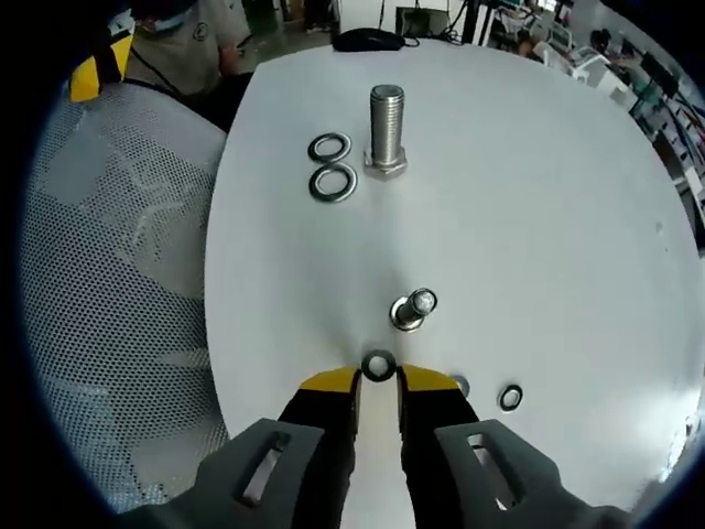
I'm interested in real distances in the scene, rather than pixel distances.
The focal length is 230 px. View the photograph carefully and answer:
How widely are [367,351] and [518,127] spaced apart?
0.868ft

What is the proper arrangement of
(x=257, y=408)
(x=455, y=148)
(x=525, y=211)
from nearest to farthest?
(x=257, y=408), (x=525, y=211), (x=455, y=148)

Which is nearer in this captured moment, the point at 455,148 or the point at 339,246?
the point at 339,246

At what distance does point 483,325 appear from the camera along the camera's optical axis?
0.13 meters

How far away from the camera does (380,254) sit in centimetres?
14.5

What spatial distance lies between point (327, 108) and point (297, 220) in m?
0.13

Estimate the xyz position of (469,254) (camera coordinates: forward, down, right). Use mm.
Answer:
(142, -7, 66)

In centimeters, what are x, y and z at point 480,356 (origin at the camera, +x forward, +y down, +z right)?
(12.2, 5.6, 6.9)

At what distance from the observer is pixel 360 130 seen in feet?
0.59

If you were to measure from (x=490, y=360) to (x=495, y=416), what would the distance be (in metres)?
0.04

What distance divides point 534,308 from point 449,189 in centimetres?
10.5

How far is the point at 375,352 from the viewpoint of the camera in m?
0.13

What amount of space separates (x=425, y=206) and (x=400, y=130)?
55 mm

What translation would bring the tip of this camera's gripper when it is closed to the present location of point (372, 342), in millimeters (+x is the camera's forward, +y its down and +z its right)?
(2, -10, -8)

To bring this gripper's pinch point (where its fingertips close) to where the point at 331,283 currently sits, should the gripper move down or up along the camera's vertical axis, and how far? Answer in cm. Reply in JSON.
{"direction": "up", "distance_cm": 4.3}

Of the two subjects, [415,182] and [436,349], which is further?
[415,182]

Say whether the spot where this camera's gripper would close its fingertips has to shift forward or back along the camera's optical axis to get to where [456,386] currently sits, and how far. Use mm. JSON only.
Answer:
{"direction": "back", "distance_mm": 47}

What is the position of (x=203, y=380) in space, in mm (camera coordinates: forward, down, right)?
(142, 99, -140)

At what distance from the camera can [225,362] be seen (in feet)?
0.42

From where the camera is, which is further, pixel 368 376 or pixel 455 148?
pixel 455 148

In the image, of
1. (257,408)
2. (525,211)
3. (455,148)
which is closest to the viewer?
(257,408)

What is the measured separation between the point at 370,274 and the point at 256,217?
0.10m

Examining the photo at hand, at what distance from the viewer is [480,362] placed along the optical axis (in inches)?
4.77

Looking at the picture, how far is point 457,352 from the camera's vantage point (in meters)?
0.12

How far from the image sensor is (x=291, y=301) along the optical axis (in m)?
0.14

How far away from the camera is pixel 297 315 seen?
136 millimetres

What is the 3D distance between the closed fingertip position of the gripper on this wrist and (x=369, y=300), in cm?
3.7
